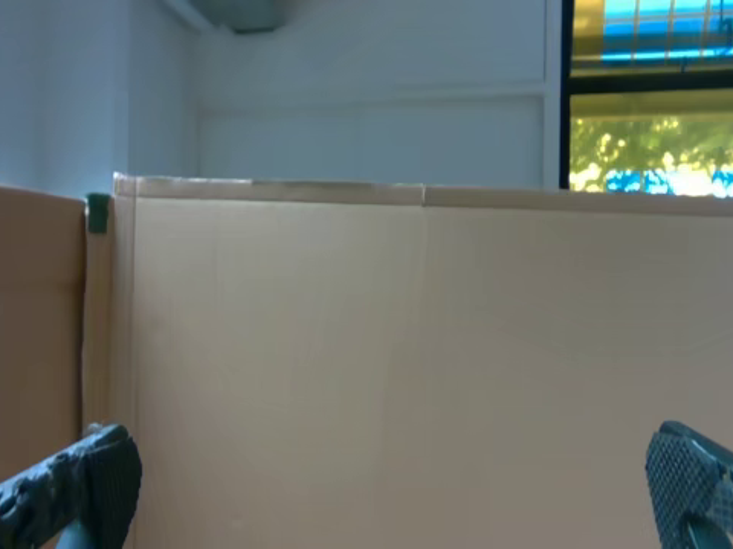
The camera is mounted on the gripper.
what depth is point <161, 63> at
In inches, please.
Approx. 98.5 in
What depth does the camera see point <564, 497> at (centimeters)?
Approx. 72.8 cm
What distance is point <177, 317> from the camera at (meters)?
Approx. 0.849 m
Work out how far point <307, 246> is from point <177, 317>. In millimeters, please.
Approx. 255 mm
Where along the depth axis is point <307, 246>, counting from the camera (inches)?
Approx. 31.7 in
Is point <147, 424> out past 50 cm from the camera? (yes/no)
Yes
